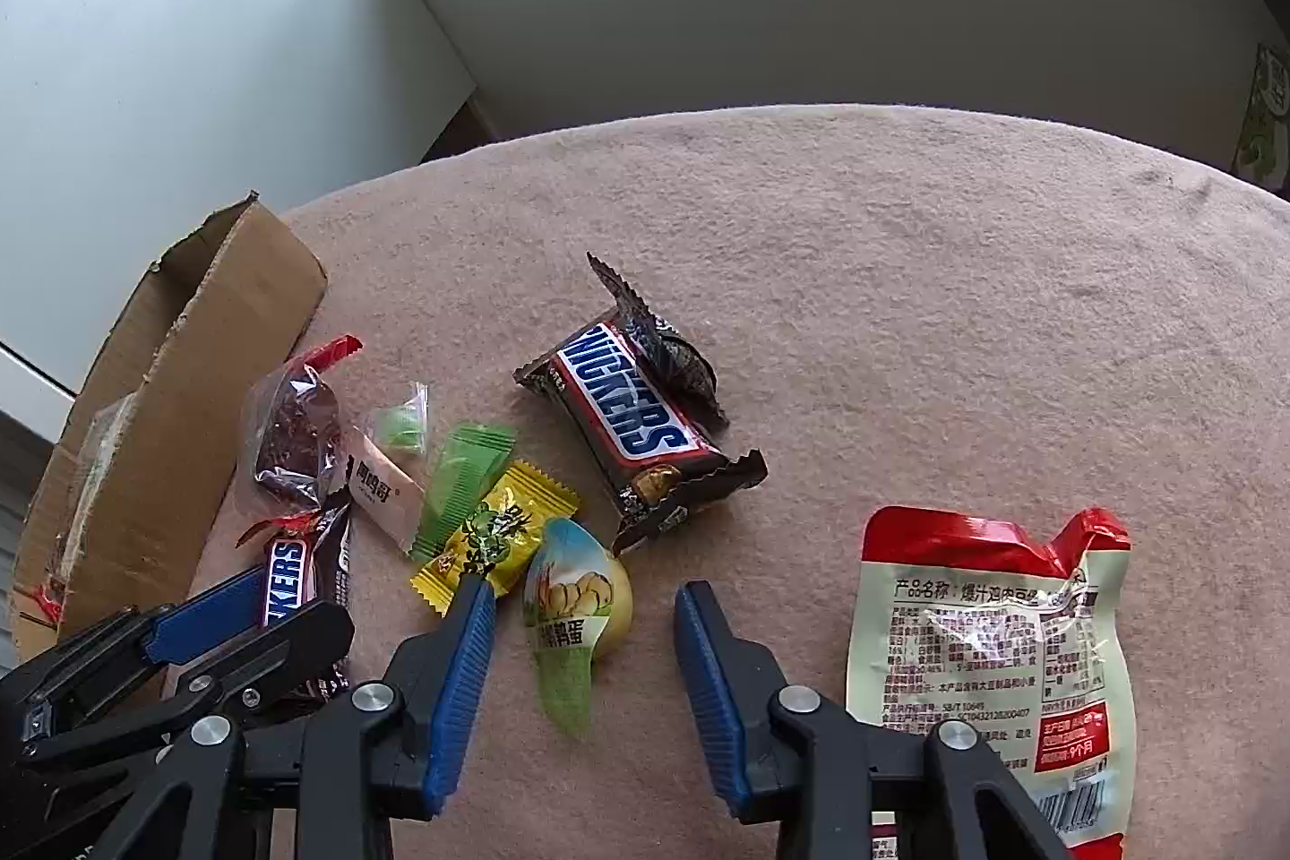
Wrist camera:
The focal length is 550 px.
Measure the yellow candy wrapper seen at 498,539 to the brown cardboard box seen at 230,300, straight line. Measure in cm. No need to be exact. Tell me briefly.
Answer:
About 17 cm, straight-line.
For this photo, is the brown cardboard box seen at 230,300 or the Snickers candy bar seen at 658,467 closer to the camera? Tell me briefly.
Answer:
The Snickers candy bar is the nearer one.
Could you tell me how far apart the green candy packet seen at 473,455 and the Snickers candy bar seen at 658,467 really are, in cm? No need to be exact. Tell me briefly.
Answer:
Best guess: 7 cm.
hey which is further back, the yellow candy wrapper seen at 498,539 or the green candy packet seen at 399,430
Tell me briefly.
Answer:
Looks like the green candy packet.
